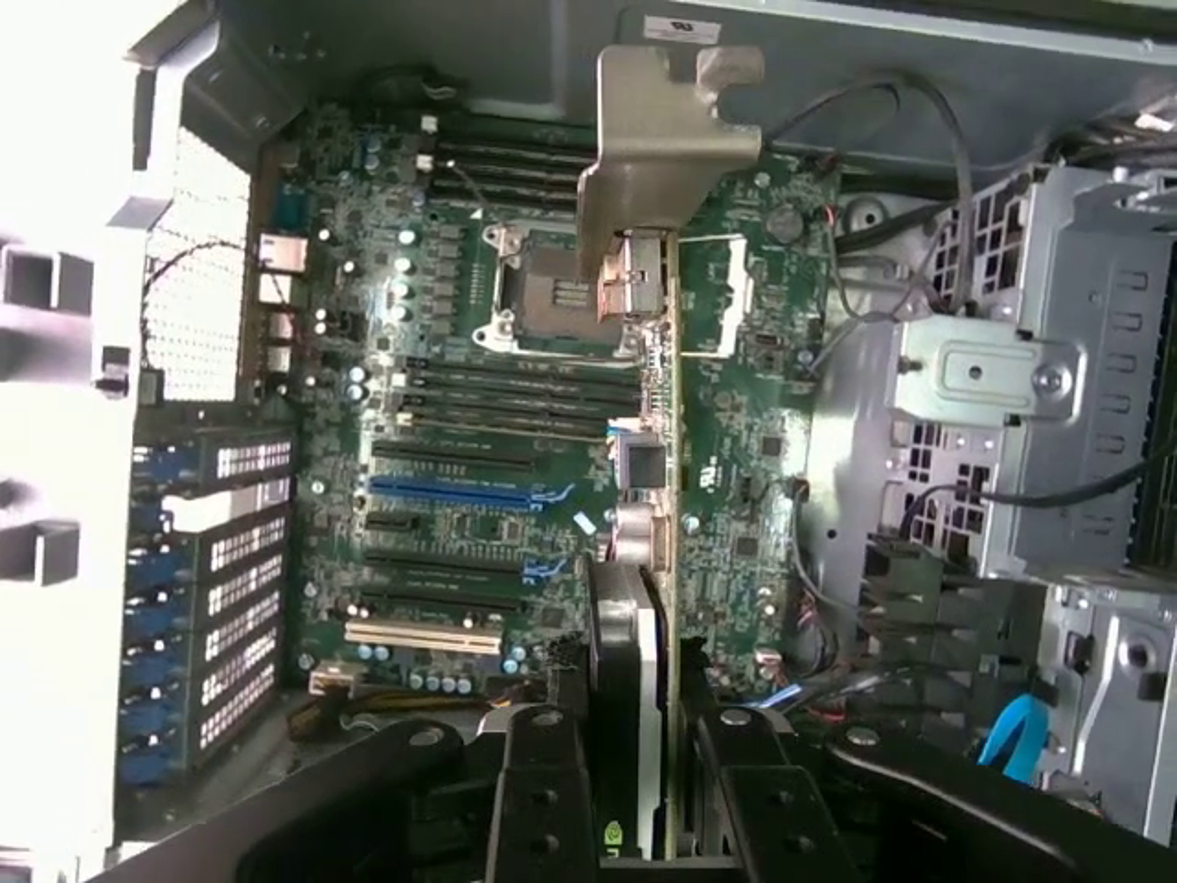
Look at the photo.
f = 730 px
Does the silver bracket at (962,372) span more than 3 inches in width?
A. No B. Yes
A
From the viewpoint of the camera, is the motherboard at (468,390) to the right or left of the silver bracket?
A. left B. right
A
